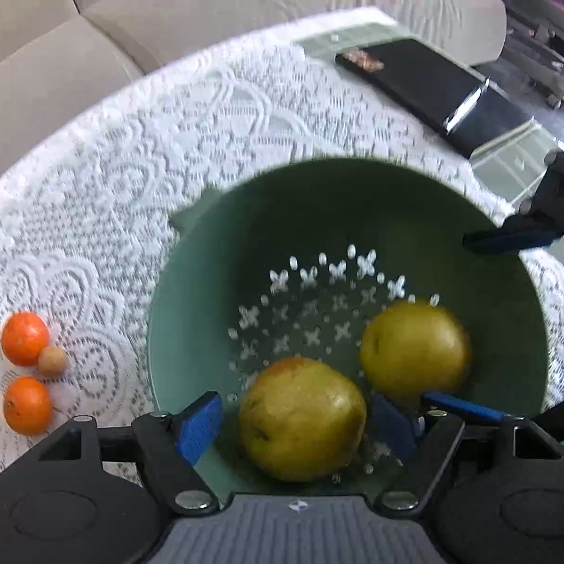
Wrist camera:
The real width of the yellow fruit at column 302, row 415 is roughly 58 mm.
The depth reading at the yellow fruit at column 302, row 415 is 146 mm.
